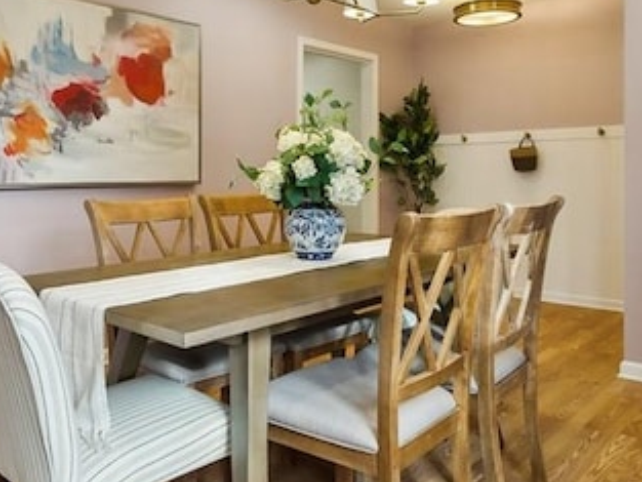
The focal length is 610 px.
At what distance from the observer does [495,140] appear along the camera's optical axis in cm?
500

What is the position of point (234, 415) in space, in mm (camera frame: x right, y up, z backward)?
(-197, -388, -1427)

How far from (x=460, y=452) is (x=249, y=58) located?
9.92 feet

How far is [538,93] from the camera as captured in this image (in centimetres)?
475

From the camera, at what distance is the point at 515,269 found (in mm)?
1809

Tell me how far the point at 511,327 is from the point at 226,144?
2.43 metres

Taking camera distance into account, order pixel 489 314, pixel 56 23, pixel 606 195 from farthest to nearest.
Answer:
pixel 606 195, pixel 56 23, pixel 489 314

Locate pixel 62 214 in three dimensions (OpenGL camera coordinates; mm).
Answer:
(-1319, 143, -3081)

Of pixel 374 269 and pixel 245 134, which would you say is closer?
pixel 374 269

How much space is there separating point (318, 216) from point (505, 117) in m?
3.40

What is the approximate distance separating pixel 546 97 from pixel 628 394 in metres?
2.58

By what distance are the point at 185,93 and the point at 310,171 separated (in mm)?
1889

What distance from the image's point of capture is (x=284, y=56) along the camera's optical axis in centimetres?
416

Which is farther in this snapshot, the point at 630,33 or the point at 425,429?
the point at 630,33

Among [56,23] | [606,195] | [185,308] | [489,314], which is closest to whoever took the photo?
[185,308]

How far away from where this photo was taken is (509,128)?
4939mm

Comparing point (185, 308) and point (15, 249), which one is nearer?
point (185, 308)

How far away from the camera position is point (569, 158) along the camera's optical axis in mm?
4632

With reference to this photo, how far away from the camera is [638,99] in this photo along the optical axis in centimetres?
295

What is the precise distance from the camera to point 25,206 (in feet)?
9.64

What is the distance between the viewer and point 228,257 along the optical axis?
2242mm

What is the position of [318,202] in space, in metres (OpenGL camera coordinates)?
(-0.01, 0.13, -2.02)

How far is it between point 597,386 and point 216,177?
2.36 metres
